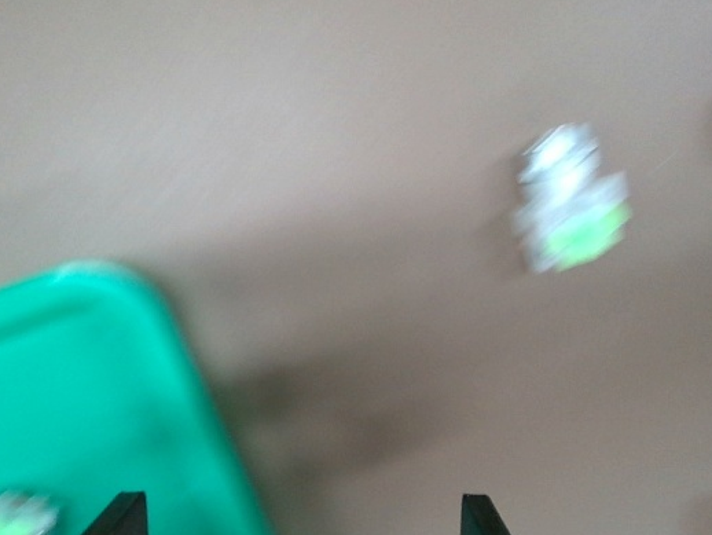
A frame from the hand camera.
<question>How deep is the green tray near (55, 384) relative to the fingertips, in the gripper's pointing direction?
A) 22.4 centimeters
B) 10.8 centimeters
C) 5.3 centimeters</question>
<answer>B)</answer>
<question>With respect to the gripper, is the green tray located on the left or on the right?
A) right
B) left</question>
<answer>B)</answer>
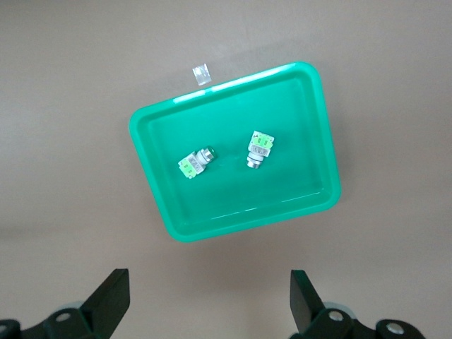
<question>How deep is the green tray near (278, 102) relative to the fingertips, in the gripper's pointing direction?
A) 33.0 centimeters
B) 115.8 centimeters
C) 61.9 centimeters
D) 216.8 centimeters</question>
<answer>A)</answer>
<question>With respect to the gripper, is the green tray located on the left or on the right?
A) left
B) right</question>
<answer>B)</answer>
